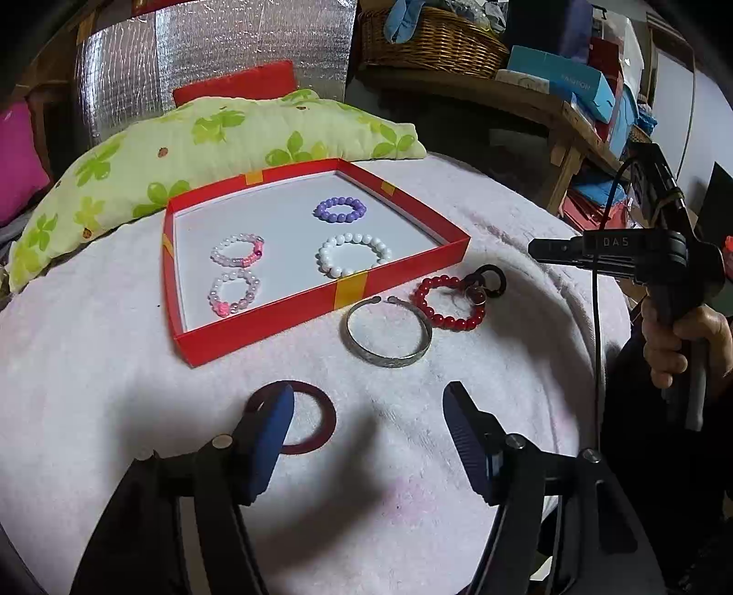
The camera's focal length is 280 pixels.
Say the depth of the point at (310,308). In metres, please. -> About 0.194 metres from the camera.
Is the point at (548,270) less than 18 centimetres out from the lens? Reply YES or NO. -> NO
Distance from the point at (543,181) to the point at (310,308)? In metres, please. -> It's about 0.797 metres.
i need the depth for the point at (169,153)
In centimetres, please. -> The point at (169,153) sits about 30.1 centimetres away.
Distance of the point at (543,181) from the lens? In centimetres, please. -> It's 62.7 centimetres away.
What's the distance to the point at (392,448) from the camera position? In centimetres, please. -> Roughly 15.0 centimetres.
